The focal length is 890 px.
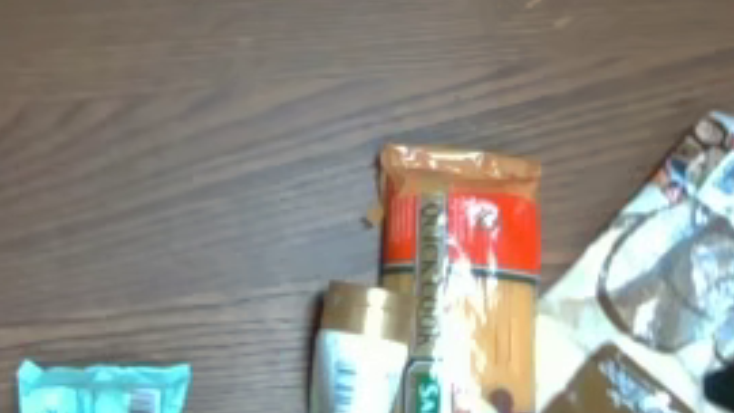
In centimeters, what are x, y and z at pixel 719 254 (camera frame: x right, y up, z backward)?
(21.4, -2.8, -53.8)

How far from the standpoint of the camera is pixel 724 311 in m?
0.533

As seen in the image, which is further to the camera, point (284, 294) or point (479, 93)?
point (479, 93)

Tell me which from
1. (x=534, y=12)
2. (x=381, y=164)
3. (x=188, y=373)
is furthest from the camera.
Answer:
(x=534, y=12)

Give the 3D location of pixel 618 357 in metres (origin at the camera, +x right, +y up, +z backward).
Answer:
(0.148, -0.088, -0.528)

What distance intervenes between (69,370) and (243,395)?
9.2 centimetres

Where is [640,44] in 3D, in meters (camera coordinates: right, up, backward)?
(0.183, 0.109, -0.582)

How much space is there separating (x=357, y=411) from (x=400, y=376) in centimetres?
3.4

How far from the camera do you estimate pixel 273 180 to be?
0.519m

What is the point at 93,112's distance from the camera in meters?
0.510

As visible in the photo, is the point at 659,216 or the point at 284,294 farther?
the point at 659,216

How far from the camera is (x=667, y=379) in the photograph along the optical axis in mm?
527

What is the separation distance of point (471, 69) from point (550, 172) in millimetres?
82

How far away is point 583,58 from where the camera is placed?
57.2cm

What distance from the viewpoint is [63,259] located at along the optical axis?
48.8 cm

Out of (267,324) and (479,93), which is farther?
(479,93)

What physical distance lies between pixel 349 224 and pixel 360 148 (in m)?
0.047

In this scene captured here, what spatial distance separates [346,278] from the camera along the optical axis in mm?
513

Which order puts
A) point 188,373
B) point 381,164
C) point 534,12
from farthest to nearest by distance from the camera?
1. point 534,12
2. point 381,164
3. point 188,373

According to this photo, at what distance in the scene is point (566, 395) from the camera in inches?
20.41

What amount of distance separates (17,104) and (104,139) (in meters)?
0.054

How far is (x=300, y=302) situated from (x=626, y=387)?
0.197 metres

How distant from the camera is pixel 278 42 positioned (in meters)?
0.539
